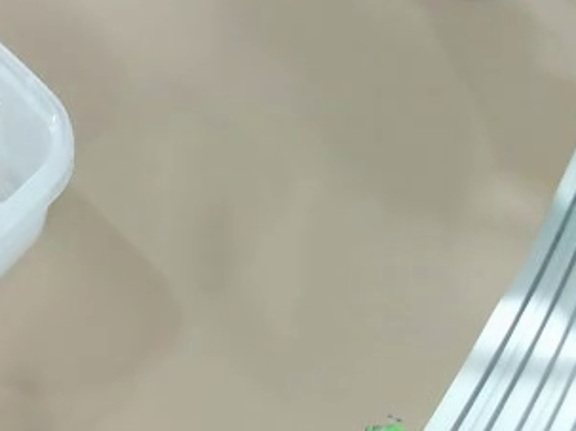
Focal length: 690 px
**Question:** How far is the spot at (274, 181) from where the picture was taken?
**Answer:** About 50 cm.

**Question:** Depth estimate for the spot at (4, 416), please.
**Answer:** About 37 cm.

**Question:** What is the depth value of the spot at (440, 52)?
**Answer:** About 61 cm.

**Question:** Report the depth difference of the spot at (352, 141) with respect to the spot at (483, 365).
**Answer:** About -12 cm.

